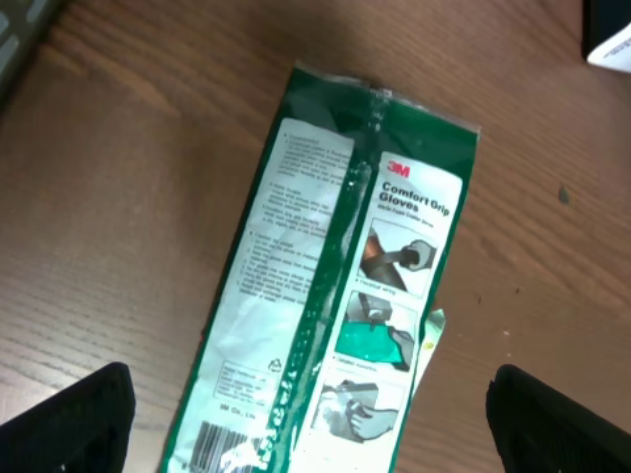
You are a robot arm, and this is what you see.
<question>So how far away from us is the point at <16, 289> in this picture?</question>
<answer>23.7 cm.</answer>
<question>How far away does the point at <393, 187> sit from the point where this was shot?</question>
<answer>27.6 cm.</answer>
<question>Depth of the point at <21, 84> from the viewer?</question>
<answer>24.1 cm.</answer>
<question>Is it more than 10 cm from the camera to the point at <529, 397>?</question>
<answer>No.</answer>
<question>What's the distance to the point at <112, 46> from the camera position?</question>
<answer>25.7 cm.</answer>
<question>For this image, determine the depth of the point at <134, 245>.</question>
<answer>25.8 cm.</answer>
